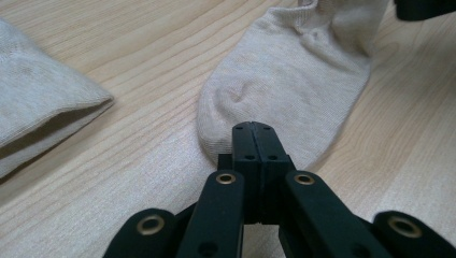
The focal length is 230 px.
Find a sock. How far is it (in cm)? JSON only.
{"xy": [287, 83], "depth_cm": 12.6}
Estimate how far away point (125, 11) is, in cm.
17.1
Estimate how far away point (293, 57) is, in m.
0.14
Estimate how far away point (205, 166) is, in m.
0.11
